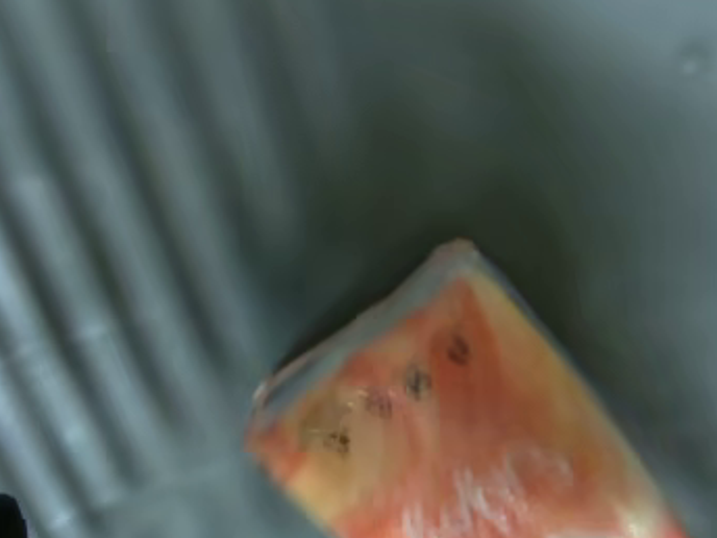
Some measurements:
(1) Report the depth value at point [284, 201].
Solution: It's roughly 13.0 cm from the lens.
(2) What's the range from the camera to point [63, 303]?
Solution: Depth: 13.8 cm.
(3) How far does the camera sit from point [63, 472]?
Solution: That's 14.8 cm.
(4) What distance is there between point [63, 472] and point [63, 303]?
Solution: I'd say 3.9 cm.
